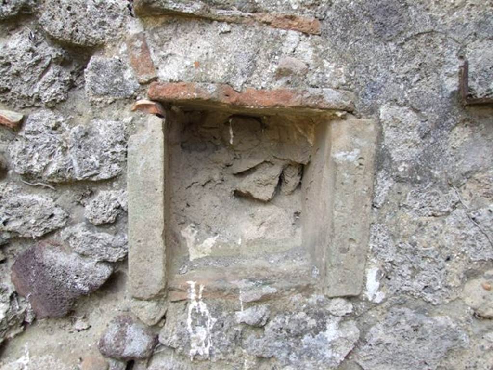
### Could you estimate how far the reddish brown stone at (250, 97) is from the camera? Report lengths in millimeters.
791 mm

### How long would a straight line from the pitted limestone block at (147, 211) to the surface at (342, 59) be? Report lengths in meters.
0.494 m

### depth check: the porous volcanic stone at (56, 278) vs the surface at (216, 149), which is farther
the surface at (216, 149)

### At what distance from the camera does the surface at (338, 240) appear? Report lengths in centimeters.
83.8 cm

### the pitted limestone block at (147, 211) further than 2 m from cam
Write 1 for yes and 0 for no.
0

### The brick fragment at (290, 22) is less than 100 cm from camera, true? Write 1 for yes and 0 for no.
1

